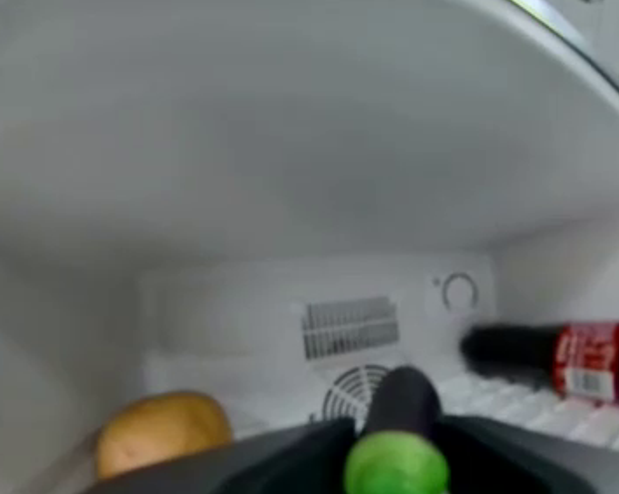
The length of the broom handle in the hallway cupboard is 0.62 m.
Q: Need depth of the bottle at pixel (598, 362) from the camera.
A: 8.3 cm
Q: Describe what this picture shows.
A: A gripper with a green tip reaches into a white, fridge-like compartment with vents on the back wall, a rounded yellowish-orange object on the left and a dark bottle with a red label lying on its side on the right.
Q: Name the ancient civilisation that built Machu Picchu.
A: The Inca
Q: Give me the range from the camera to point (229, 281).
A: 21.7 cm
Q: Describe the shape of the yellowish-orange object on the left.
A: It is rounded, like a slightly lumpy oval.
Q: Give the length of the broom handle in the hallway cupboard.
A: The broom handle is 0.62 m long.
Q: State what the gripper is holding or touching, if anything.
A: Nothing that can be clearly seen.
